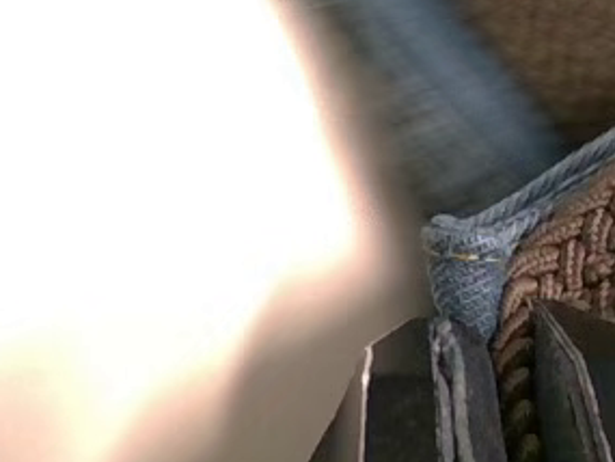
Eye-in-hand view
Operator: Is it the case that the spot at pixel (335, 437) lies farther from the camera than the spot at pixel (557, 212)?
Robot: no
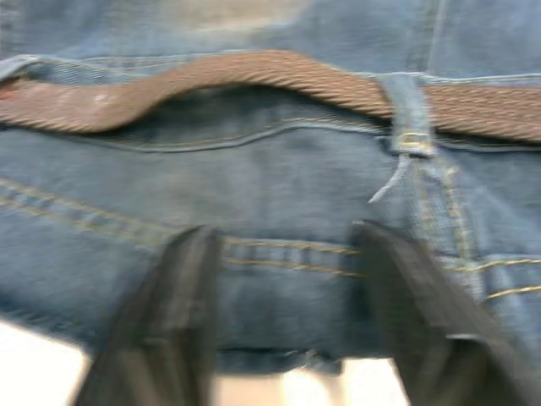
Operator: Is it the case that the spot at pixel (320, 252) lies farther from the camera than the spot at pixel (524, 79)?
Robot: no
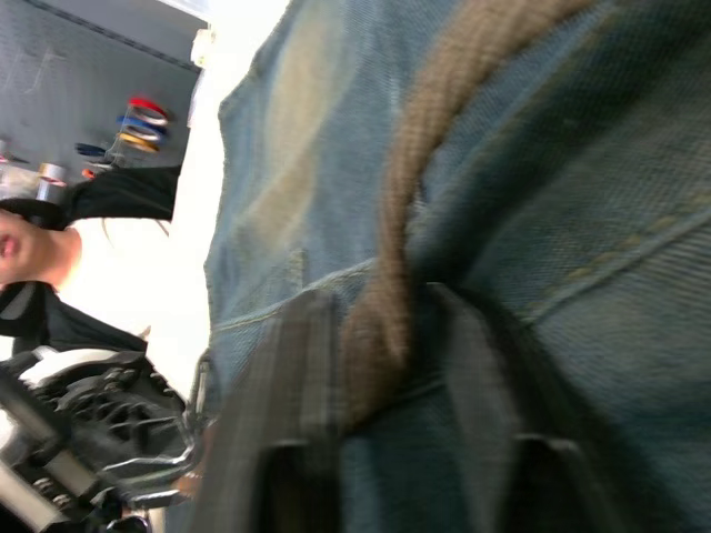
Operator: Is it the case that the spot at pixel (588, 90) lies farther from the camera than the spot at pixel (69, 511)?
Robot: no
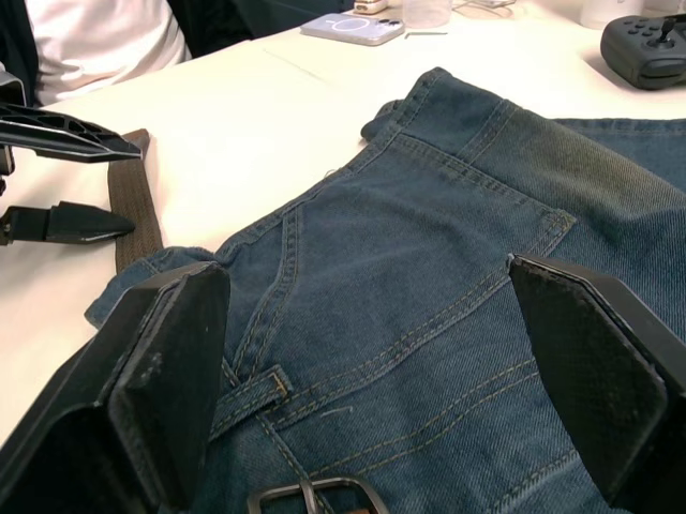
Operator: Is it the case that the spot at pixel (83, 277) lies farther from the camera than the spot at pixel (123, 49)?
Robot: no
